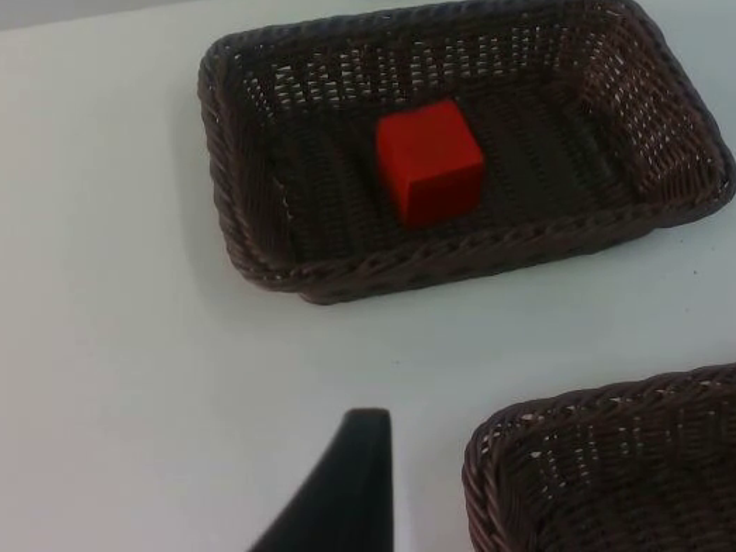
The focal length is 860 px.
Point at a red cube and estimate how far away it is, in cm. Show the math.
Location: (429, 154)
Edge pixels: (414, 111), (449, 217)
Size in pixels = √((449 - 414)² + (217 - 111)²) = 112 px
Actual size ≈ 6.7 cm
Distance = focal length · actual size / size in pixels = 860 · 6.7 / 112 = 51.4 cm
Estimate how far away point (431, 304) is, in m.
0.52
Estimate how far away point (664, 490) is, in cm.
44.7
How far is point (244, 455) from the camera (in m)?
0.46
